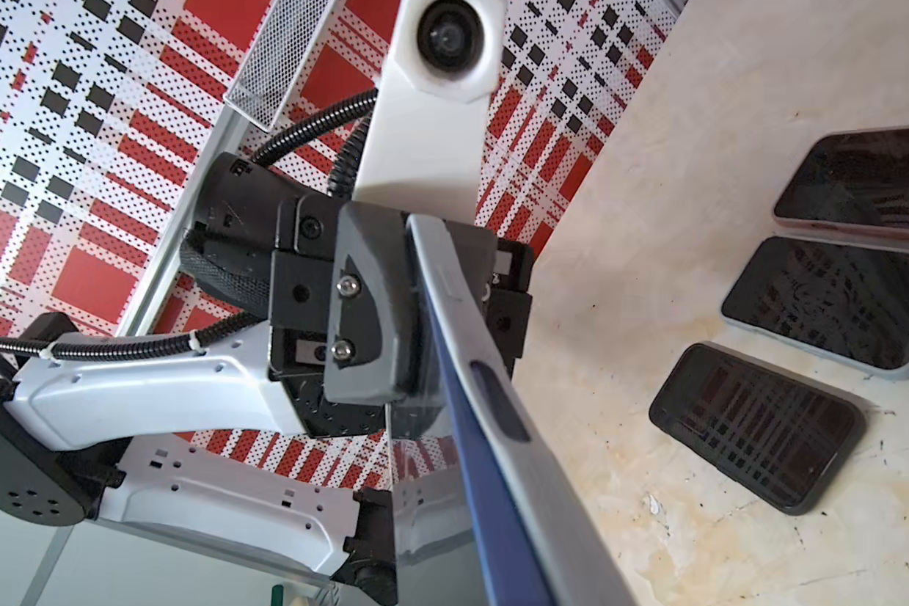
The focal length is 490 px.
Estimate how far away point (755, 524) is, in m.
0.321
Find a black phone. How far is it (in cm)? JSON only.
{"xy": [777, 432], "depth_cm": 32.5}
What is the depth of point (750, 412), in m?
0.346
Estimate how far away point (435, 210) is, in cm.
19.6
